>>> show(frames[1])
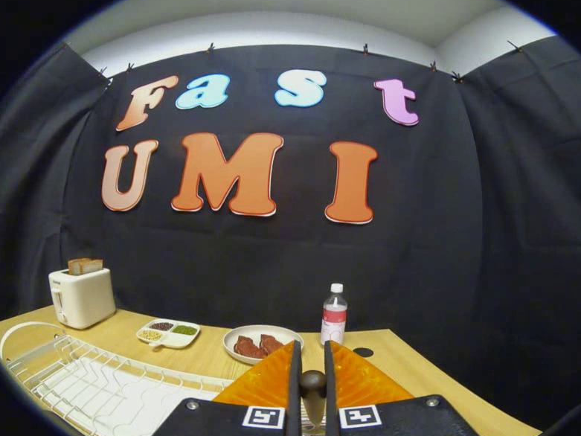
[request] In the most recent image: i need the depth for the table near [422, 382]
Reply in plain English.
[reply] It's about 0.309 metres away.
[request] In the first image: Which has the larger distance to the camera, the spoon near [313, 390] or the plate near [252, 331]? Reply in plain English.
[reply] The plate, I'd say.
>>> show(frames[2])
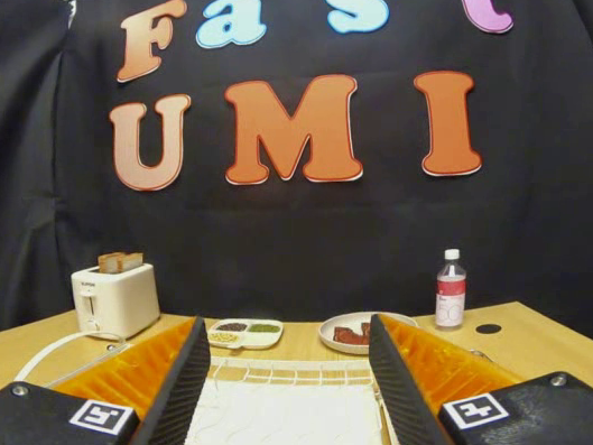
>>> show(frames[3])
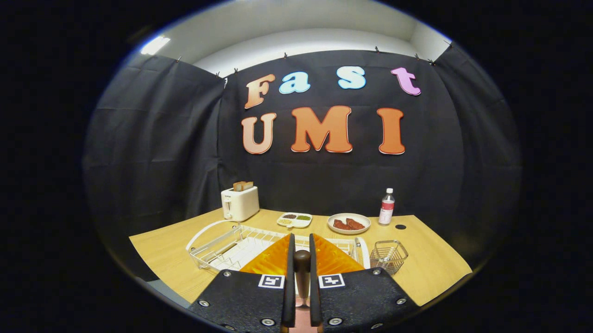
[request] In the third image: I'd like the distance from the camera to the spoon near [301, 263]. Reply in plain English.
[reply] I'd estimate 0.097 metres.
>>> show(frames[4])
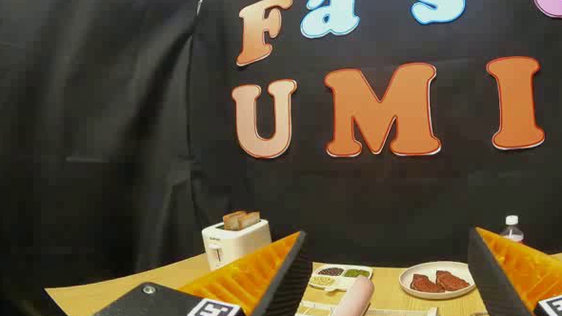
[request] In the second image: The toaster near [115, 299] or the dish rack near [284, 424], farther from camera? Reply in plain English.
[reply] The toaster lies farther out.
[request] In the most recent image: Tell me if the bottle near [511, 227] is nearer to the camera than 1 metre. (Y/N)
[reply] Y
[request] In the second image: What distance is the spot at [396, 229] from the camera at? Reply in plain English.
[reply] I'd estimate 0.850 metres.
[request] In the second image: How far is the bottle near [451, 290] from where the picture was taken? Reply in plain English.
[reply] Around 0.662 metres.
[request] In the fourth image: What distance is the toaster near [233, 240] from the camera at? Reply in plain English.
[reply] The camera is 0.736 metres from the toaster near [233, 240].
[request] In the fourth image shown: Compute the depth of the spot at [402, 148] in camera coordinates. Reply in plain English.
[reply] I'd say 0.823 metres.
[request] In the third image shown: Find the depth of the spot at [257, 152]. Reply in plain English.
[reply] It's roughly 0.925 metres from the lens.
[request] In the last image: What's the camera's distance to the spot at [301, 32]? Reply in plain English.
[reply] About 0.991 metres.
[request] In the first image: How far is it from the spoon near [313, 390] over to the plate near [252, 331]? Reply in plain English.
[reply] My estimate is 0.542 metres.
